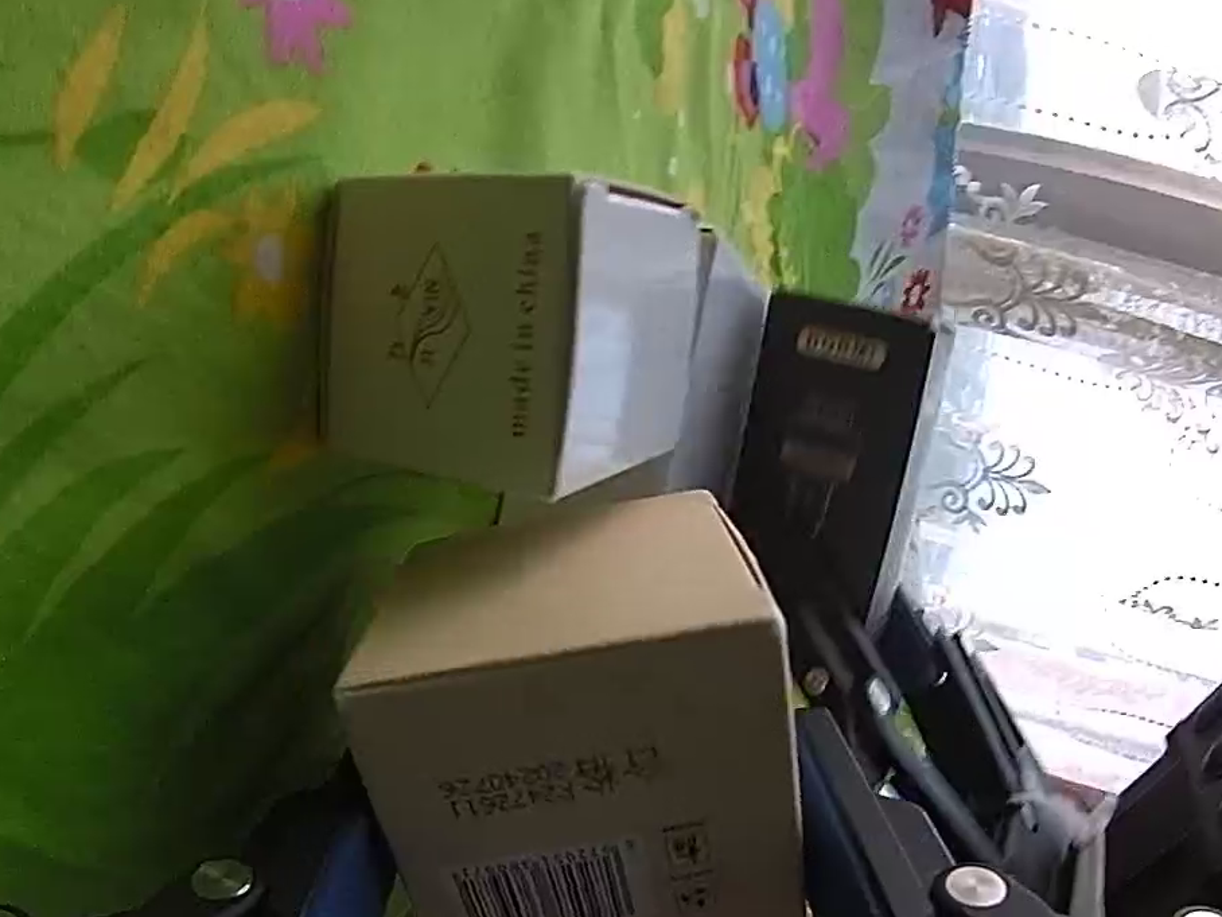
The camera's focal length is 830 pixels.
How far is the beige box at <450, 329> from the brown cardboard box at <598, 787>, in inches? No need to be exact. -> About 2 inches, straight-line.
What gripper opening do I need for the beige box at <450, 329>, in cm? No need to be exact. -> I'd say 6 centimetres.
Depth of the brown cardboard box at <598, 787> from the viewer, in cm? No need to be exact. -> Maybe 9 centimetres.
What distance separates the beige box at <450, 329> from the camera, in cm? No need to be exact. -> The depth is 10 centimetres.
